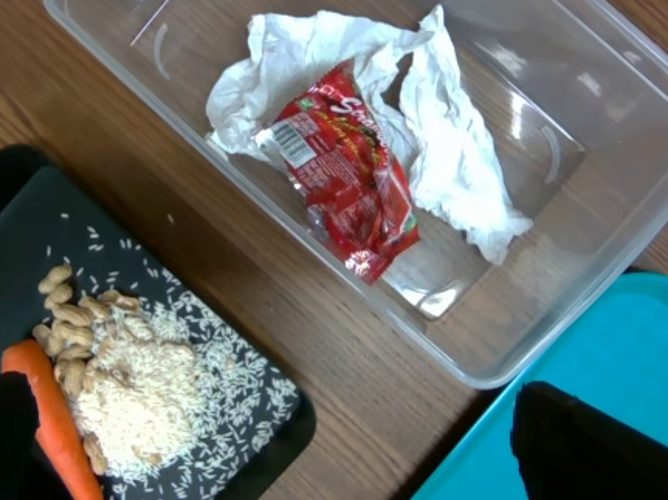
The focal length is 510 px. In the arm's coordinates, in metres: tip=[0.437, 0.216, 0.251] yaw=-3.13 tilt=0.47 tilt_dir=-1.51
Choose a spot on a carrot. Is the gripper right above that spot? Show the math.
Carrot: at (24, 359)
Where the gripper would land: (285, 277)
Offset right in the image ≈ -0.172 m
Offset up in the image ≈ -0.055 m
Image right, in the arm's axes = (cos(yaw), sin(yaw)) = (cos(-3.13), sin(-3.13)) = (-1.000, -0.012)
Image up, in the arm's axes = (-sin(yaw), cos(yaw)) = (0.012, -1.000)
Move = offset right × image right + offset up × image up = -0.172 × (-1.000, -0.012) + (-0.055) × (0.012, -1.000) = (0.171, 0.057) m
Goal = tip + move = (0.437, 0.216) + (0.171, 0.057) = (0.608, 0.273) m
Distance to move = √(0.171² + 0.057²) = 0.180 m
Lined up (within 0.02 m)? 0.180 ≥ 0.02, so no
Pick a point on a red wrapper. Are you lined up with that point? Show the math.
Red wrapper: at (324, 133)
Where the gripper would land: (285, 277)
Offset right in the image ≈ 0.024 m
Offset up in the image ≈ 0.090 m
Image right, in the arm's axes = (cos(yaw), sin(yaw)) = (cos(-3.13), sin(-3.13)) = (-1.000, -0.012)
Image up, in the arm's axes = (-sin(yaw), cos(yaw)) = (0.012, -1.000)
Move = offset right × image right + offset up × image up = 0.024 × (-1.000, -0.012) + 0.090 × (0.012, -1.000) = (-0.023, -0.090) m
Goal = tip + move = (0.437, 0.216) + (-0.023, -0.090) = (0.414, 0.126) m
Distance to move = √((-0.023)² + (-0.090)²) = 0.093 m
Lined up (within 0.02 m)? 0.093 ≥ 0.02, so no
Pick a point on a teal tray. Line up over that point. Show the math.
Teal tray: at (654, 358)
Where the gripper would land: (285, 277)
Offset right in the image ≈ 0.247 m
Offset up in the image ≈ -0.052 m
Image right, in the arm's axes = (cos(yaw), sin(yaw)) = (cos(-3.13), sin(-3.13)) = (-1.000, -0.012)
Image up, in the arm's axes = (-sin(yaw), cos(yaw)) = (0.012, -1.000)
Move = offset right × image right + offset up × image up = 0.247 × (-1.000, -0.012) + (-0.052) × (0.012, -1.000) = (-0.248, 0.049) m
Goal = tip + move = (0.437, 0.216) + (-0.248, 0.049) = (0.189, 0.265) m
Distance to move = √((-0.248)² + 0.049²) = 0.253 m
Lined up before the move (within 0.02 m)? 0.253 ≥ 0.02, so no
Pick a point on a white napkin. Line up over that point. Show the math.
White napkin: at (437, 138)
Where the gripper would land: (285, 277)
Offset right in the image ≈ 0.096 m
Offset up in the image ≈ 0.091 m
Image right, in the arm's axes = (cos(yaw), sin(yaw)) = (cos(-3.13), sin(-3.13)) = (-1.000, -0.012)
Image up, in the arm's axes = (-sin(yaw), cos(yaw)) = (0.012, -1.000)
Move = offset right × image right + offset up × image up = 0.096 × (-1.000, -0.012) + 0.091 × (0.012, -1.000) = (-0.095, -0.092) m
Goal = tip + move = (0.437, 0.216) + (-0.095, -0.092) = (0.342, 0.124) m
Distance to move = √((-0.095)² + (-0.092)²) = 0.132 m
Lined up before the move (within 0.02 m)? 0.132 ≥ 0.02, so no
